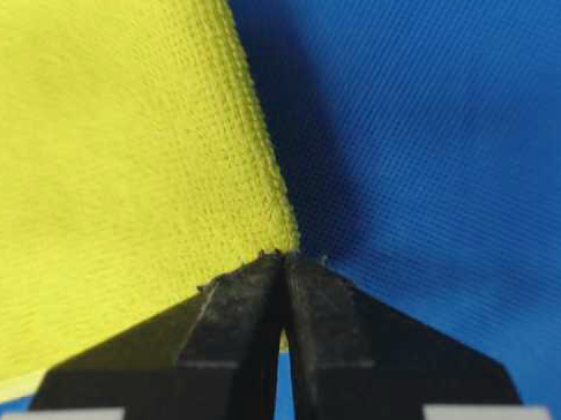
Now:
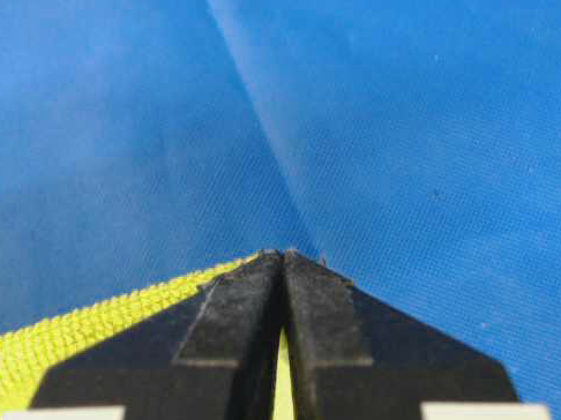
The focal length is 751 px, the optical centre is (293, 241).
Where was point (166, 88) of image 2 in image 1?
out of view
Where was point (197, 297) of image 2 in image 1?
on the gripper
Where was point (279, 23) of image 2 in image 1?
out of view
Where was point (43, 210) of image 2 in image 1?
out of view
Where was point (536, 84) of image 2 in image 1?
out of view
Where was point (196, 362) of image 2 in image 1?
on the gripper
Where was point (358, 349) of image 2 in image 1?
on the gripper
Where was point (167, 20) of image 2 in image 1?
out of view
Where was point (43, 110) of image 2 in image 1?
out of view
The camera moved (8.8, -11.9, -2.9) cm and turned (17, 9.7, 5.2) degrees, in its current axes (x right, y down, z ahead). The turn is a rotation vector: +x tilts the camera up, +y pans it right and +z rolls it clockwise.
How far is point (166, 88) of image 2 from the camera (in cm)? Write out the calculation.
In image 1: out of view, so can't triangulate
Depth by eye ~ 25.3 cm
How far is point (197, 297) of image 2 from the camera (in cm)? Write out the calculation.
In image 1: it moves with the camera, so can't triangulate
Depth by eye ~ 11.7 cm
